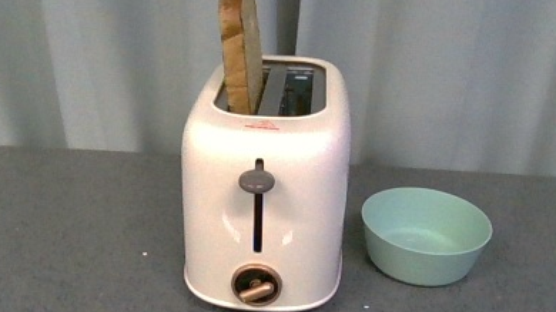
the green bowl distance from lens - 581 millimetres
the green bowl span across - 115 millimetres
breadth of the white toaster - 120 millimetres
